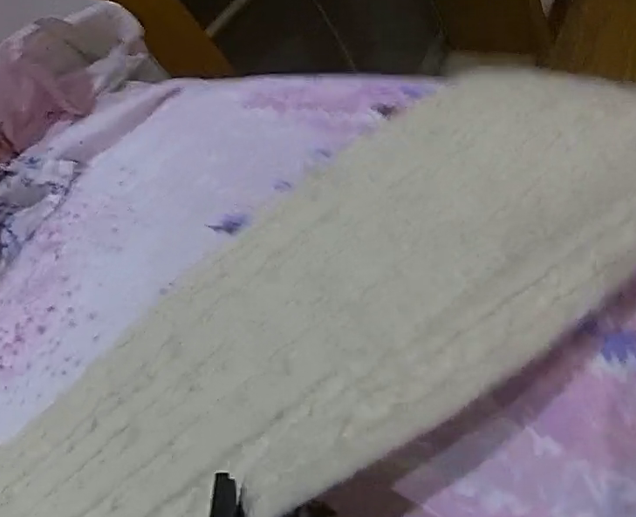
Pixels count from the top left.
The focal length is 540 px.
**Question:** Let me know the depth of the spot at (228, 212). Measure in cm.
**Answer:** 20.5 centimeters

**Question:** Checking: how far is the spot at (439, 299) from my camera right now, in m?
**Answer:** 0.124 meters

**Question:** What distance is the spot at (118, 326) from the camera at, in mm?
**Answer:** 193 millimeters

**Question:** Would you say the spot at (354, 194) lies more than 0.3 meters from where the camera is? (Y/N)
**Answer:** N

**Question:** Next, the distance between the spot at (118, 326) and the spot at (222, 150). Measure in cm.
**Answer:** 9.2 centimeters

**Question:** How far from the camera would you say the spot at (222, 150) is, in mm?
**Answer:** 236 millimeters

